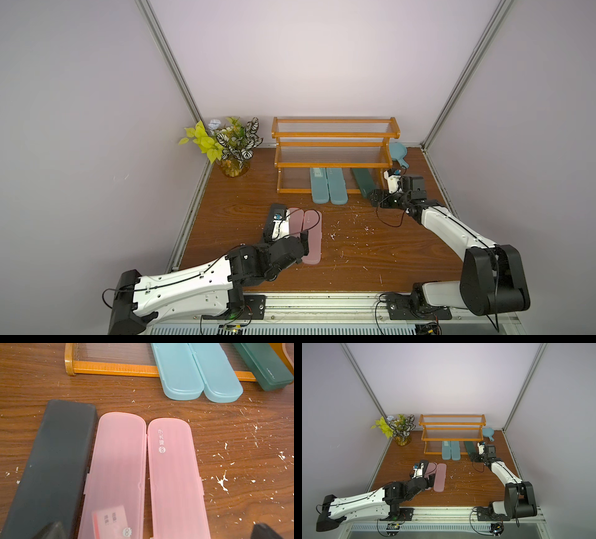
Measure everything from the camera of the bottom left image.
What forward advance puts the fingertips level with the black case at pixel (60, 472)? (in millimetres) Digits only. 112
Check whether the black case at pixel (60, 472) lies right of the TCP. No
